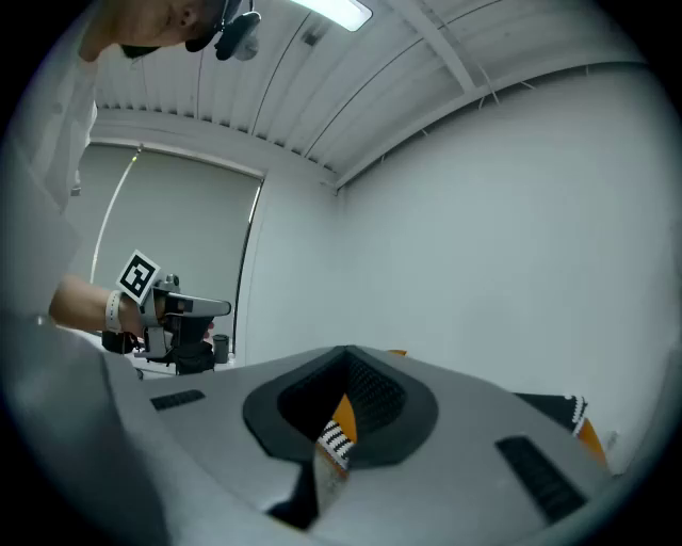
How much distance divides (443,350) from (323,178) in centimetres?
229.2

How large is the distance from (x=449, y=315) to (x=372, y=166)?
182.4cm

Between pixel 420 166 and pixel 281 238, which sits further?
pixel 281 238

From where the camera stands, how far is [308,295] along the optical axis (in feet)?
5.84

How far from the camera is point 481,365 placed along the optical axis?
66.9cm

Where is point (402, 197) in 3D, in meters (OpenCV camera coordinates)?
(0.527, -0.665, 1.362)

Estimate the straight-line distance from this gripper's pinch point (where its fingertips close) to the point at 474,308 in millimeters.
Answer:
1035

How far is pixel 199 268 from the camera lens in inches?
51.10

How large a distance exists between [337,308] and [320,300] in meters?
0.22

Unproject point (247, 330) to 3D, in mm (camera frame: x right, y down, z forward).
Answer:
(-942, 581, 1376)

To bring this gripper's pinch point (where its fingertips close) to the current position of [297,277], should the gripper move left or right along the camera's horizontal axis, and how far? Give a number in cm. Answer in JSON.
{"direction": "left", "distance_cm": 51.3}

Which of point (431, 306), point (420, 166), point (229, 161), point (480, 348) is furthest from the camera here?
point (229, 161)

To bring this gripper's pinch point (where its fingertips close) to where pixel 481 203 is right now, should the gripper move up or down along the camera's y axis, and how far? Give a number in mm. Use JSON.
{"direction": "up", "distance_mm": 485}

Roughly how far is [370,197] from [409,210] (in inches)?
23.72

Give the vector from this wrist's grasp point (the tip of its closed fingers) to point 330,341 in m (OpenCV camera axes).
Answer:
(-0.161, 0.814, 1.745)

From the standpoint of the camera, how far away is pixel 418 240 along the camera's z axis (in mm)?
1177

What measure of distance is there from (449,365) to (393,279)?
0.75m

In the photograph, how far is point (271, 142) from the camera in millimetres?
1605

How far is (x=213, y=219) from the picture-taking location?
142.3 centimetres

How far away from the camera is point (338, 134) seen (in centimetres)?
149.5

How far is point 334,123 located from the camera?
134.9 cm

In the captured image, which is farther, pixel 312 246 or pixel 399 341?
pixel 312 246

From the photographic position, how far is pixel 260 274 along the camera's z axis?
5.010 ft

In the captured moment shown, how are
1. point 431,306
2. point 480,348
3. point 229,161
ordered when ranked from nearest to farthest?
point 480,348 → point 431,306 → point 229,161

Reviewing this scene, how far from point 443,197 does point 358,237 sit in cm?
95.4

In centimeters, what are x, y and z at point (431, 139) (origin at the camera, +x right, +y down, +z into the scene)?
(80.0, -121.8, 114.5)

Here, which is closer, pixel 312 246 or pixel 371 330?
pixel 371 330
